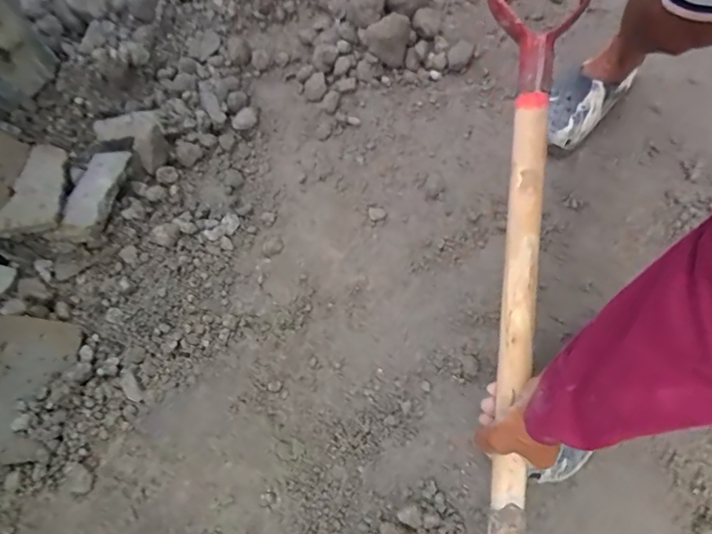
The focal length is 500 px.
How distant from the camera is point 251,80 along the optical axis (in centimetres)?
109.7

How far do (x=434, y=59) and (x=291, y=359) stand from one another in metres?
0.714

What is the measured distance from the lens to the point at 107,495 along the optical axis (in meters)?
0.692

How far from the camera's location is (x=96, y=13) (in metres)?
1.029

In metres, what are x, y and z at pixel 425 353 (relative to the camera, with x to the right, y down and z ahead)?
(0.109, 0.136, 0.778)

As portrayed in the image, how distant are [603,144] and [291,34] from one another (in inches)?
28.19

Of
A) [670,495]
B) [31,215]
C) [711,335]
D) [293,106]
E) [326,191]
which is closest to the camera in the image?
[711,335]

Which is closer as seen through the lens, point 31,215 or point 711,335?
point 711,335

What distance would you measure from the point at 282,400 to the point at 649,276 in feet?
1.889

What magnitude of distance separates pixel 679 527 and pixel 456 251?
48.1cm

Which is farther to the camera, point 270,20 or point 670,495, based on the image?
point 270,20

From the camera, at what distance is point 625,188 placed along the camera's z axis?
884 millimetres

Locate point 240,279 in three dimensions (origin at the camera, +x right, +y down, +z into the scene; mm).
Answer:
(-202, 23, 863)

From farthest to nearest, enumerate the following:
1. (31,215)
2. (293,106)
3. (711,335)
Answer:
(293,106) → (31,215) → (711,335)

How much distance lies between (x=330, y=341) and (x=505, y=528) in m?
0.377

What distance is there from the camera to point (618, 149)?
0.918 meters

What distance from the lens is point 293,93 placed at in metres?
1.083

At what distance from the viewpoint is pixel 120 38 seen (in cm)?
101.1

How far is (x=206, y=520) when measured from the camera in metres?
0.667

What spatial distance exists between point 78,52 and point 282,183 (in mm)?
499

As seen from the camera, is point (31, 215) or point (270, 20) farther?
point (270, 20)

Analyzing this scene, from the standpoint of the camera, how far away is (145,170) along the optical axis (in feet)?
3.038

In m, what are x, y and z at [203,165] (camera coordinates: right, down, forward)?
(-0.301, -0.200, 0.972)
